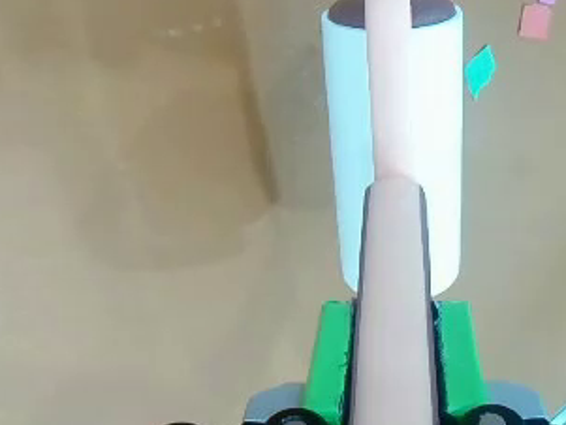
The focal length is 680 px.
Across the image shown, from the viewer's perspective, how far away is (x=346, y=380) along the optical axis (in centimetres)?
11.8

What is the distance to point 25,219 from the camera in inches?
8.96

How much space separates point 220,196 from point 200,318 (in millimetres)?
53

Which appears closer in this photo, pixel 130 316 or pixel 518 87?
pixel 130 316

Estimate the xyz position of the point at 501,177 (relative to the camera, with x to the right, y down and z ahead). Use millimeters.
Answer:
(120, -19, 363)

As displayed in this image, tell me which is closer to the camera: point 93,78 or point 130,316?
point 93,78

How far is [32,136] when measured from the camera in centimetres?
22.0

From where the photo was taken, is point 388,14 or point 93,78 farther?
point 93,78

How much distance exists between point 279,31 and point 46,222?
114 mm

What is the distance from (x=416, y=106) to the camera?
16.4cm

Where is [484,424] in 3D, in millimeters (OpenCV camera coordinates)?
(30, 33, 98)

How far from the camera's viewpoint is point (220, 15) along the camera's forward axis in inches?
9.60

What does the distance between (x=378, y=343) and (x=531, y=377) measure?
38.0cm

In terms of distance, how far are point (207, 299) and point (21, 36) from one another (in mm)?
130

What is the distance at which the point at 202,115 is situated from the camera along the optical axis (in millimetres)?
253

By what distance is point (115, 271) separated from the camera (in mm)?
253

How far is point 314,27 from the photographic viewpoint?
267 millimetres
